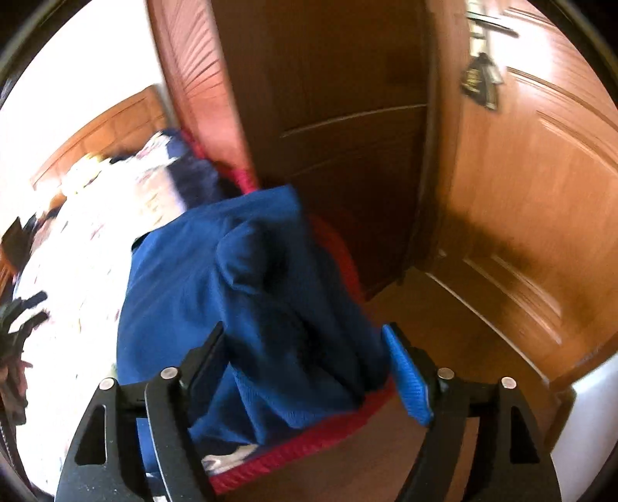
point x=280, y=90 minus point x=218, y=361 depth:
15.1cm
point x=381, y=119 camera distance:
35.4cm
point x=278, y=329 camera range:
10.2cm
range point x=278, y=329 to point x=221, y=290:
3.2cm
d(point x=218, y=361, point x=288, y=323):
3.5cm
lens-to-point x=288, y=323 distance:
10.5cm
range to point x=221, y=290:
10.6cm
